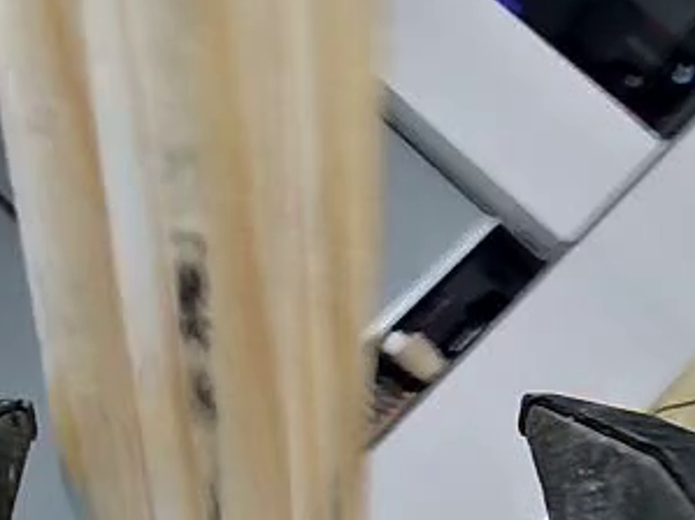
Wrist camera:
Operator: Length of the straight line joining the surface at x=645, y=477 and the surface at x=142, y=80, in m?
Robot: about 0.063 metres
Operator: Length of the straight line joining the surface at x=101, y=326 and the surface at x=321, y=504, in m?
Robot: about 0.034 metres
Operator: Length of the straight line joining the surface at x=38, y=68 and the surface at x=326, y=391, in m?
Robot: about 0.045 metres
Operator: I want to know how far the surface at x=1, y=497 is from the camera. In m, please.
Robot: about 0.079 metres
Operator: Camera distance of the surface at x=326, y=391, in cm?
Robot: about 7.9 centimetres
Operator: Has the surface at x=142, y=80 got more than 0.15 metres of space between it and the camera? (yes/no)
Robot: no
